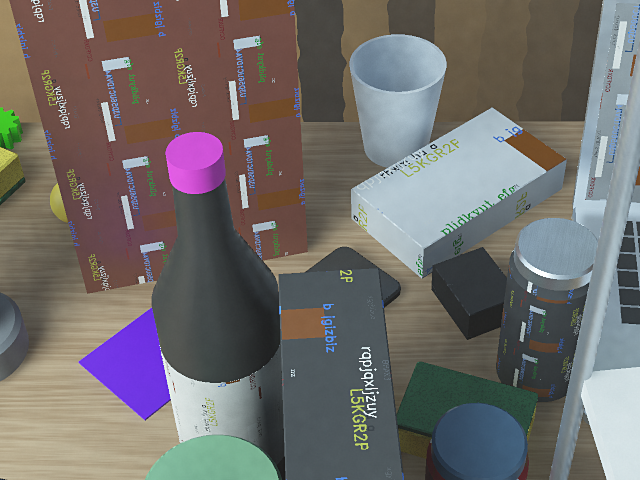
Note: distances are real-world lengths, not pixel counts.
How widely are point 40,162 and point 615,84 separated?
511mm

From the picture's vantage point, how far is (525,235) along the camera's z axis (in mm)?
781

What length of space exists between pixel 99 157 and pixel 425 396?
0.292 meters

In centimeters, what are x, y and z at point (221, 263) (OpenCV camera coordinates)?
(-5.5, 1.3, 64.7)

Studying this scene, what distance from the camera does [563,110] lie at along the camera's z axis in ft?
4.531

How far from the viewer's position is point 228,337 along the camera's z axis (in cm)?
66.4

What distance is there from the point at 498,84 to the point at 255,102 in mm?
580

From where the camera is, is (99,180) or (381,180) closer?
(99,180)

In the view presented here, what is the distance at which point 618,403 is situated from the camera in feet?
1.905

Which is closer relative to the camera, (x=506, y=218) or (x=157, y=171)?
(x=157, y=171)

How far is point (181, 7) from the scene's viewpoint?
0.771 meters

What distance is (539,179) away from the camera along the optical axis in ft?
3.196

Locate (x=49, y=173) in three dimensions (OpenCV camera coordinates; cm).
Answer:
(-24.4, -6.0, 104.5)

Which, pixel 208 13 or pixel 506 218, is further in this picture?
pixel 506 218

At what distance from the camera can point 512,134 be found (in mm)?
1008

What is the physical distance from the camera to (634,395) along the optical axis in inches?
22.99

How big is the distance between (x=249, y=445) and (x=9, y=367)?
0.280 meters
